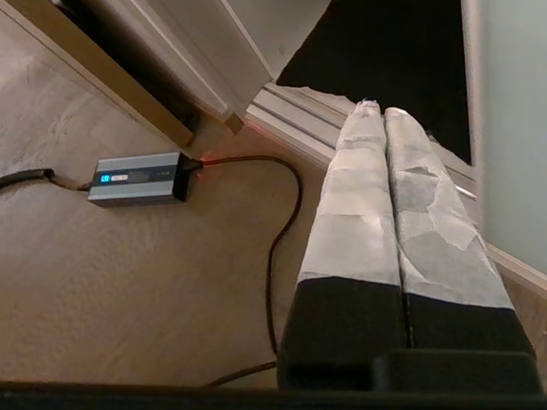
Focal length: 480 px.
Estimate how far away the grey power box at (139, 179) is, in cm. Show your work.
Real span ≈ 23.8 cm
Opposite edges: (91, 184), (190, 175)
Apparent span = √((190 − 91)² + (184 − 175)²) = 99 px
Depth = focal length × real span ÷ apparent span = 480 × 23.8 ÷ 99 = 115.4 cm
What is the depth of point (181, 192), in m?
1.077
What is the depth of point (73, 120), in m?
1.298
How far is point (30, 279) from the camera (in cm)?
109.8
